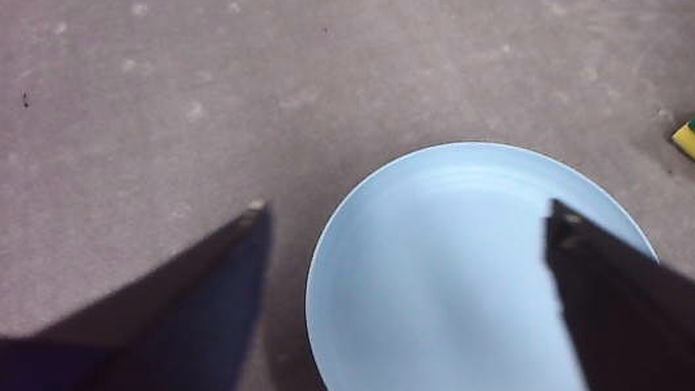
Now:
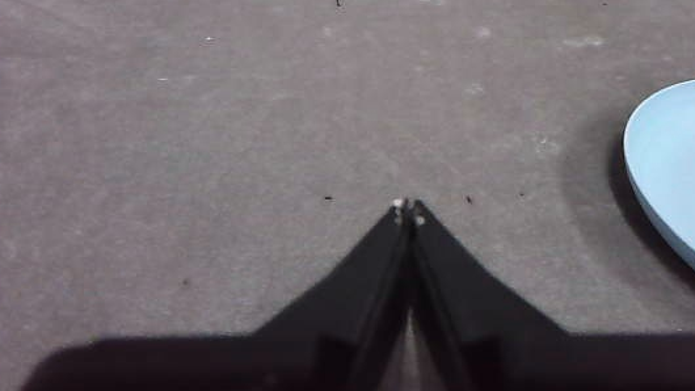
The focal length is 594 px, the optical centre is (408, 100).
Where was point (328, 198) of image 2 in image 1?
out of view
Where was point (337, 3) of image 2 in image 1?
[24, 101]
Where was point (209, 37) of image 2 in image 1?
out of view
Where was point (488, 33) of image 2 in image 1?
[199, 111]
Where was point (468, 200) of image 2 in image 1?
hidden
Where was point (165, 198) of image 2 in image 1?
out of view
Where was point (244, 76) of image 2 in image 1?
out of view
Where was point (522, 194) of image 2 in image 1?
hidden
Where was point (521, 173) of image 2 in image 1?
hidden
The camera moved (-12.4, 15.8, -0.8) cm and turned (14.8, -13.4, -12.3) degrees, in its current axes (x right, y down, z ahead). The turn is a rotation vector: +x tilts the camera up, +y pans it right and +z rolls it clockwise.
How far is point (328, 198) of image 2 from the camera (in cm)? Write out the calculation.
Match in image 1: out of view, so can't triangulate
Depth by eye ≈ 30.5 cm
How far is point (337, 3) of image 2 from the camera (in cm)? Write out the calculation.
Match in image 1: (24, 101)
Lens distortion: small
Corrected for the turn = (24, 101) rotated by (-14.8, 13.4, 12.3) degrees = (185, 187)
Shift in y = 187 − 3 = 184 px
Pixels from centre = 187 − 100 = 87 px
Depth = (focal length × move down − pixels from centre × move ahead) ÷ shift = (594 × 15.8 − 87 × (-0.8)) ÷ 184 = (9385.2 − (-69.6)) ÷ 184 = 9454.8 ÷ 184 = 51.4 cm
